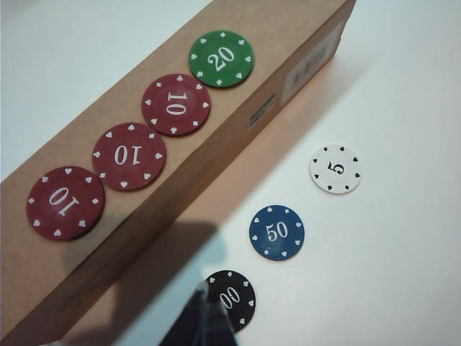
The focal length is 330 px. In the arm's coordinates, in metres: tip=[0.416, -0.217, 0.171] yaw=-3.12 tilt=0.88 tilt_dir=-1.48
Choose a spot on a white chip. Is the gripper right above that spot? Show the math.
White chip: pixel (335, 167)
Going straight down, the gripper lands at: (235, 303)
Gap right in the image ≈ 0.072 m
Gap up in the image ≈ 0.095 m
Image right, in the arm's axes = (cos(yaw), sin(yaw)) = (cos(-3.12), sin(-3.12)) = (-1.000, -0.022)
Image up, in the arm's axes = (-sin(yaw), cos(yaw)) = (0.022, -1.000)
Move = gap right × image right + gap up × image up = 0.072 × (-1.000, -0.022) + 0.095 × (0.022, -1.000) = (-0.070, -0.097) m
Goal = tip + move = (0.416, -0.217) + (-0.070, -0.097) = (0.346, -0.314) m
Length of the move = √((-0.070)² + (-0.097)²) = 0.120 m
Lined up (within 0.02 m)? 0.120 ≥ 0.02, so no
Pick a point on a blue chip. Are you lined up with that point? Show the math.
Blue chip: pixel (276, 227)
Going straight down, the gripper lands at: (235, 303)
Gap right in the image ≈ 0.028 m
Gap up in the image ≈ 0.050 m
Image right, in the arm's axes = (cos(yaw), sin(yaw)) = (cos(-3.12), sin(-3.12)) = (-1.000, -0.022)
Image up, in the arm's axes = (-sin(yaw), cos(yaw)) = (0.022, -1.000)
Move = gap right × image right + gap up × image up = 0.028 × (-1.000, -0.022) + 0.050 × (0.022, -1.000) = (-0.027, -0.051) m
Goal = tip + move = (0.416, -0.217) + (-0.027, -0.051) = (0.389, -0.268) m
Length of the move = √((-0.027)² + (-0.051)²) = 0.058 m
Lined up (within 0.02 m)? 0.058 ≥ 0.02, so no
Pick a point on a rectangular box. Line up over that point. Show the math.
Rectangular box: pixel (53, 280)
Going straight down, the gripper lands at: (235, 303)
Gap right in the image ≈ -0.082 m
Gap up in the image ≈ 0.008 m
Image right, in the arm's axes = (cos(yaw), sin(yaw)) = (cos(-3.12), sin(-3.12)) = (-1.000, -0.022)
Image up, in the arm's axes = (-sin(yaw), cos(yaw)) = (0.022, -1.000)
Move = gap right × image right + gap up × image up = -0.082 × (-1.000, -0.022) + 0.008 × (0.022, -1.000) = (0.082, -0.006) m
Goal = tip + move = (0.416, -0.217) + (0.082, -0.006) = (0.498, -0.223) m
Length of the move = √(0.082² + (-0.006)²) = 0.082 m
Lined up already (within 0.02 m)? 0.082 ≥ 0.02, so no
